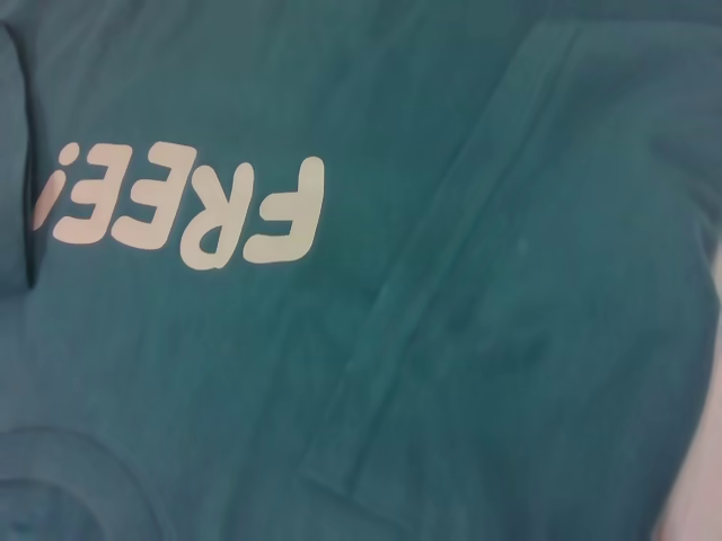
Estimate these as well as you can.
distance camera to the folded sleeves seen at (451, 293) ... 25 cm
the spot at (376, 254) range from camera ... 27 cm
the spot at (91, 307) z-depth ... 32 cm
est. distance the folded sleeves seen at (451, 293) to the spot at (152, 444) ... 14 cm
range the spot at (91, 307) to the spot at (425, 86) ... 18 cm
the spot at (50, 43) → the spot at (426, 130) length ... 26 cm
